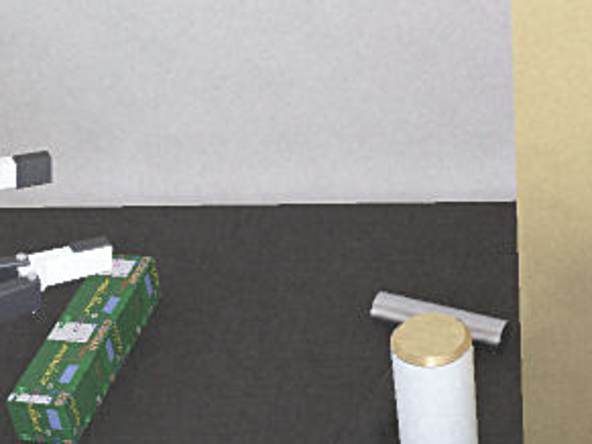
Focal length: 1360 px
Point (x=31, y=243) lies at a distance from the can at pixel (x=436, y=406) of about 51 cm.
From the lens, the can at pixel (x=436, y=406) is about 88 cm away.
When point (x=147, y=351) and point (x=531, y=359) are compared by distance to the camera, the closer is point (x=531, y=359).
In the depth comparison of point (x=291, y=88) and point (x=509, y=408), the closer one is point (x=509, y=408).
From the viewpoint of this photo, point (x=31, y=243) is 126 cm away.
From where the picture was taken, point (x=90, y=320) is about 109 cm away.
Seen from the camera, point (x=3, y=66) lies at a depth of 129 cm.
